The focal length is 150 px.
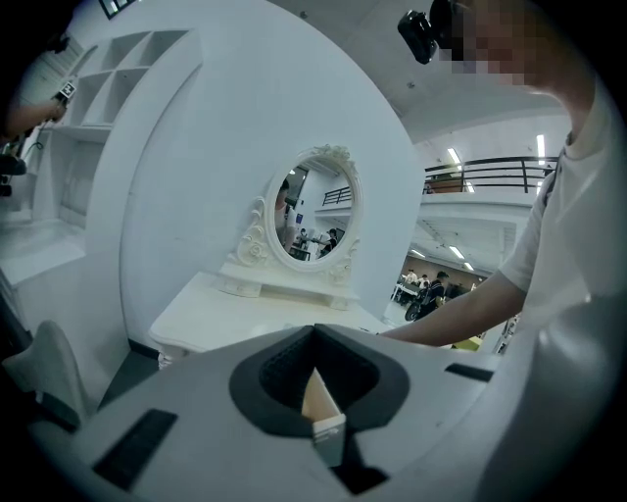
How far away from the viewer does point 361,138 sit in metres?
0.78

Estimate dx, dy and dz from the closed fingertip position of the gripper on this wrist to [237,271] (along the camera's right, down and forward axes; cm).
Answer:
(-33.1, 3.4, 48.3)

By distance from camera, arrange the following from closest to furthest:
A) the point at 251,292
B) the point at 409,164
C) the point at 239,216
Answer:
the point at 251,292
the point at 239,216
the point at 409,164

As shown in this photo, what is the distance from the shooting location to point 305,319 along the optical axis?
0.58m

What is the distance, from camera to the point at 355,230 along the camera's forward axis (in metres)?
0.88

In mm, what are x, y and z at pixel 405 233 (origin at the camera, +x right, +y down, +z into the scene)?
(756, -140, 1095)

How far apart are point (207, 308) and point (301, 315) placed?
36.4 centimetres

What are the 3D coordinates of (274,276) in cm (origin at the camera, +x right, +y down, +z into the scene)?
(-18.3, 12.1, 69.3)

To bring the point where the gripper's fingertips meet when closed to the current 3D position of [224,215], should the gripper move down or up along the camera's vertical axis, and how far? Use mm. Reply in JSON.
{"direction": "up", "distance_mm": 223}

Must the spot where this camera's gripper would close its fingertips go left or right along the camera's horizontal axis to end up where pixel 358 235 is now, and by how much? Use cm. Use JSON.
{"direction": "right", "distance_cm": 27.1}

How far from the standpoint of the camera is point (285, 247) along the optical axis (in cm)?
75.5

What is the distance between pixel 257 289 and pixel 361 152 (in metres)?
0.97

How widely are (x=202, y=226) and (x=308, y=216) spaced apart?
0.54 metres

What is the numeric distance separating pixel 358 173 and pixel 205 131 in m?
0.85

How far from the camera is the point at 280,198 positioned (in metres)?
0.70

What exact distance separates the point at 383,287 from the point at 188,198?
1.39 metres

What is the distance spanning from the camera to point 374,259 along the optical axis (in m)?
1.00

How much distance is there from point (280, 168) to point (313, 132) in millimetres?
291

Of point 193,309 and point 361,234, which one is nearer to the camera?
point 193,309

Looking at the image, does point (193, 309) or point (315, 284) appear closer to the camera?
point (193, 309)

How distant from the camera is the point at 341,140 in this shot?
0.74 metres

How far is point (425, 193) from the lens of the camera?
266.8 centimetres

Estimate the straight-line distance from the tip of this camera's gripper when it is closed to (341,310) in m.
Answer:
0.74

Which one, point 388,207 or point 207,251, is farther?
point 388,207

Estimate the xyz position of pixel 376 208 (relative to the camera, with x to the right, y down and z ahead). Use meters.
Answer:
(0.426, -0.284, 0.921)

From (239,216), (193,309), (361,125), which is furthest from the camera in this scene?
(361,125)

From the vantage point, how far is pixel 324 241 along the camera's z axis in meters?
0.86
